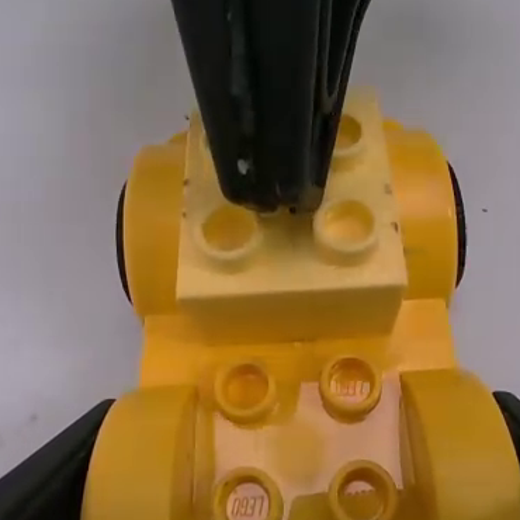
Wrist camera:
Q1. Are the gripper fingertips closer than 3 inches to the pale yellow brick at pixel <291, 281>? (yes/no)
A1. Yes

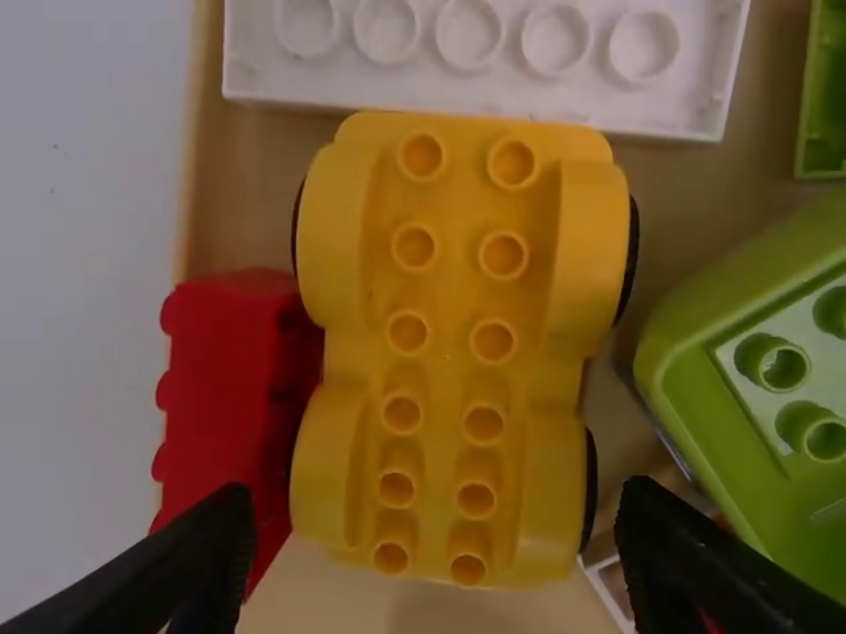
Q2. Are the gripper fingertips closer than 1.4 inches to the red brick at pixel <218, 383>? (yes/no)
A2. No

